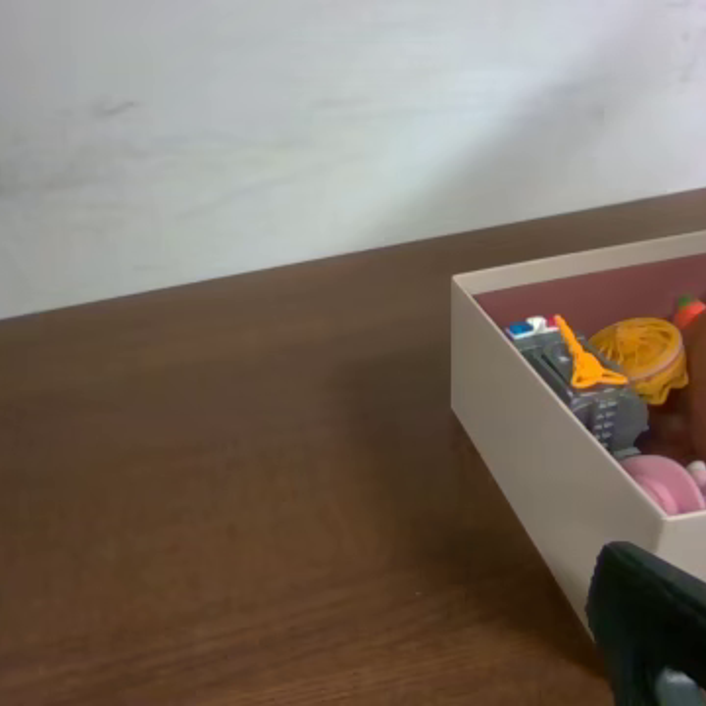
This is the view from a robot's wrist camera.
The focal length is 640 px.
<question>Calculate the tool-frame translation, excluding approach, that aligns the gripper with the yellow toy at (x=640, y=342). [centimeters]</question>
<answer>Right 18.2 centimetres, down 6.8 centimetres</answer>
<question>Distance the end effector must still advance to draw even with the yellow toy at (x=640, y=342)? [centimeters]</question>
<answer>23.0 centimetres</answer>
